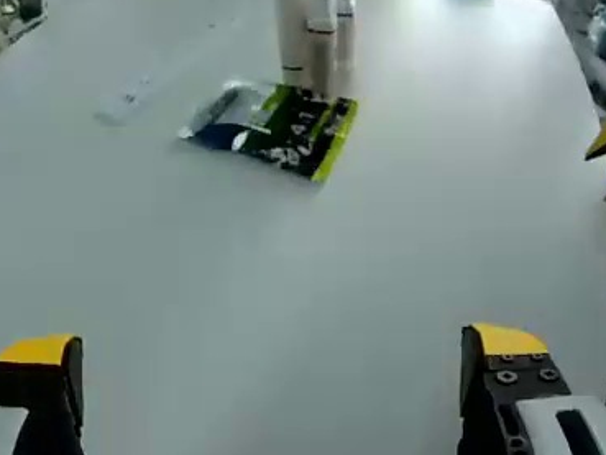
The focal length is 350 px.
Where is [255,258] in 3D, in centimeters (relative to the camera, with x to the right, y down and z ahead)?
(-3.6, 2.4, 26.5)

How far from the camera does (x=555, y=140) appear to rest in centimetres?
32.9

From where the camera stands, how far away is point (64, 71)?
42.7cm

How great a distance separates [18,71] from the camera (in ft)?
1.481

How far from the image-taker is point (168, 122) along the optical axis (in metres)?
0.347

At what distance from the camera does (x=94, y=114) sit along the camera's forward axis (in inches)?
14.21

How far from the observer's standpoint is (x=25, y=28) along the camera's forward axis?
1.064 m

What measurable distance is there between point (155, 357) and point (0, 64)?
2.463 ft

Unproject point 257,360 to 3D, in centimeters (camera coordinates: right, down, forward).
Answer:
(-2.9, 9.2, 22.5)

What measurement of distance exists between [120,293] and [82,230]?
0.080 meters

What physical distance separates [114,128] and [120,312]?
0.222m

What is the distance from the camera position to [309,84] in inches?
13.69

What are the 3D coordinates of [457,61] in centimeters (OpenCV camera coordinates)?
(22.0, -21.7, 40.7)

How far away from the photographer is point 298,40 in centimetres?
30.2

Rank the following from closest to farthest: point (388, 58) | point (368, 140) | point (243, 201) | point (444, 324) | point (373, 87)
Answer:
1. point (444, 324)
2. point (243, 201)
3. point (368, 140)
4. point (373, 87)
5. point (388, 58)

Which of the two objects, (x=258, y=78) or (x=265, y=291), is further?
(x=258, y=78)

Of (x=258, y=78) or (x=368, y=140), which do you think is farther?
(x=258, y=78)

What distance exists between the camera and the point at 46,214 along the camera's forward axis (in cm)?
28.4

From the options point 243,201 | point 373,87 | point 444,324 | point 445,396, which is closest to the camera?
point 445,396

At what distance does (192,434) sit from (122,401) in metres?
0.057

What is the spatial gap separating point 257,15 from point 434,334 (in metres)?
0.511

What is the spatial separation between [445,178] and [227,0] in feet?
1.643

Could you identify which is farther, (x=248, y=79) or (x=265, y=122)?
(x=248, y=79)
